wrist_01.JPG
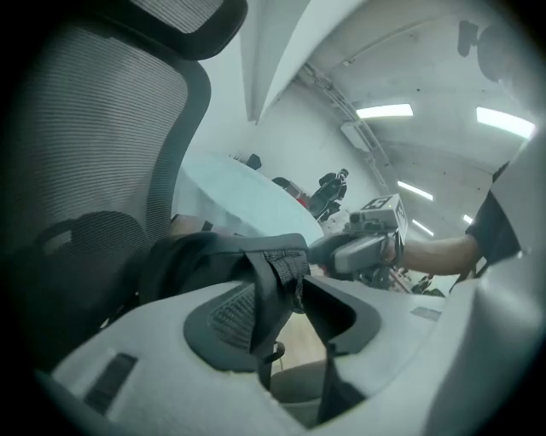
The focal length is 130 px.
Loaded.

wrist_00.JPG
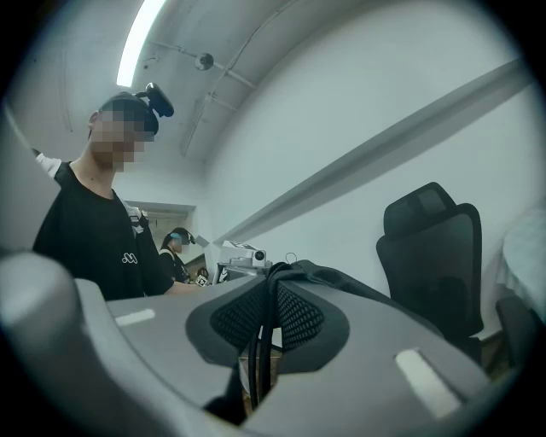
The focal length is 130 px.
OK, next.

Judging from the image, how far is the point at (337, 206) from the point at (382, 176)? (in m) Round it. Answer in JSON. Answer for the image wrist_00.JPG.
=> {"answer_m": 0.3}
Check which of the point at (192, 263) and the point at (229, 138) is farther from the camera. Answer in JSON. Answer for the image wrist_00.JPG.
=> {"answer": "point at (192, 263)"}
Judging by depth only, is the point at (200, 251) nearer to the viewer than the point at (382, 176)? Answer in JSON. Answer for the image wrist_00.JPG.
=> {"answer": false}
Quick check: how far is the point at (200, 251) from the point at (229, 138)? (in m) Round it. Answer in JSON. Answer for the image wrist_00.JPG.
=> {"answer_m": 2.5}
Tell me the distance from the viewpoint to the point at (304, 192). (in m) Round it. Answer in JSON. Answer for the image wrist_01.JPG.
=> {"answer_m": 3.1}
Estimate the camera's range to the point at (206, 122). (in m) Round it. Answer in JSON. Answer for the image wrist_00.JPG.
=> {"answer_m": 1.7}
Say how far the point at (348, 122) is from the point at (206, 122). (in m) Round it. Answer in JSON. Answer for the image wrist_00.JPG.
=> {"answer_m": 2.1}
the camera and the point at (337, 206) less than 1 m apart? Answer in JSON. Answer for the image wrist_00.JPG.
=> {"answer": true}
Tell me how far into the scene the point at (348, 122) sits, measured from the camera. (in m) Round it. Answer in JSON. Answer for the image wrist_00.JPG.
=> {"answer_m": 0.6}
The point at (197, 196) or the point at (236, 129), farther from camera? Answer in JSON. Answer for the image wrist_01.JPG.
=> {"answer": "point at (236, 129)"}
